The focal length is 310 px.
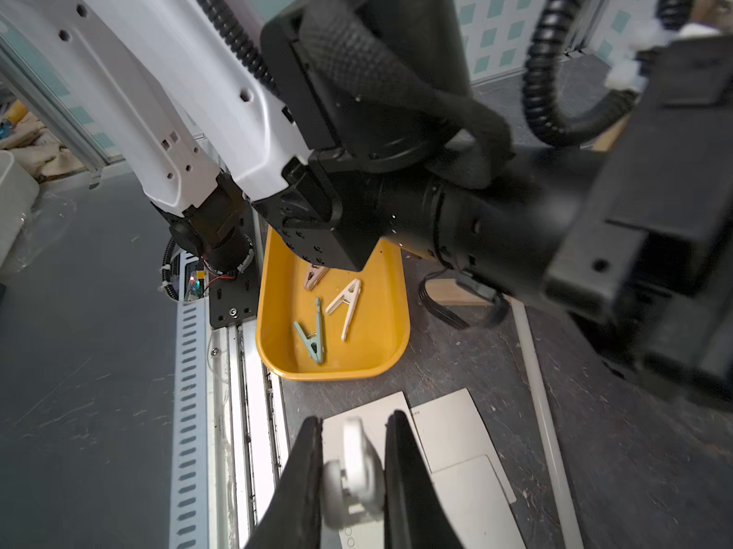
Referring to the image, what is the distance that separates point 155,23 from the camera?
12.3cm

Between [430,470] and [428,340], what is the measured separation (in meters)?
0.127

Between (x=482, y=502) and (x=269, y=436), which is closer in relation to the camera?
(x=482, y=502)

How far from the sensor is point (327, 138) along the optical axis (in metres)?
0.136

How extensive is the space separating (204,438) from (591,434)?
408 mm

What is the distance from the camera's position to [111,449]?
33.8cm

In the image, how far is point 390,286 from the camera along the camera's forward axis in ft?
1.337

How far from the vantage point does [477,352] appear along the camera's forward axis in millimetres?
373

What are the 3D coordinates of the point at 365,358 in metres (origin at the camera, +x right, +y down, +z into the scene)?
(-0.003, 0.093, 0.372)

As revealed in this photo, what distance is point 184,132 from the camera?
0.265 meters

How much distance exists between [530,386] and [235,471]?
32.9 centimetres

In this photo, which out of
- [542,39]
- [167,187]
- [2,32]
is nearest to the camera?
[542,39]

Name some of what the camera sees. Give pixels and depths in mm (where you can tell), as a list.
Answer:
- yellow tray [390,294]
- white peg [354,465]: 76 mm
- white rod [538,381]: 345 mm
- floor [502,404]: 346 mm

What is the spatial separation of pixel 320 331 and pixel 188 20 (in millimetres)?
304

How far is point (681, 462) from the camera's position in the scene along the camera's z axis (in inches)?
12.46

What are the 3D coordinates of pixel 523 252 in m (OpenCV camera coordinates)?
(0.052, -0.007, 0.107)

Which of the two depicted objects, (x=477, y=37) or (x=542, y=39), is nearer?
(x=542, y=39)

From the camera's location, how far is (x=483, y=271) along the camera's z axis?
12.4 centimetres
